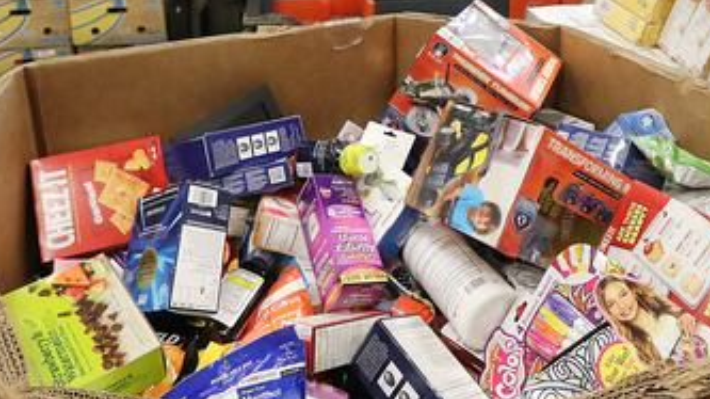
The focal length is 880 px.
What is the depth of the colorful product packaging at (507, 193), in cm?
151.2
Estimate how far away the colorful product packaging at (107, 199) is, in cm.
169.5
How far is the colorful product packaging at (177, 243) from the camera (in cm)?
156.1
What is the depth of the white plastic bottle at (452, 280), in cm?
146.4
